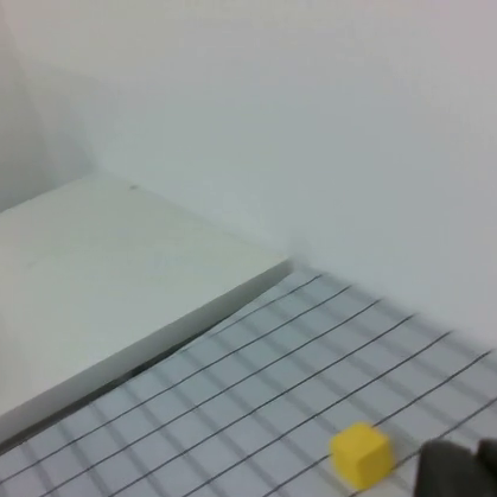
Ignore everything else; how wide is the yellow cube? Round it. 5 cm
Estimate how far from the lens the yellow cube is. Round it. 59 cm
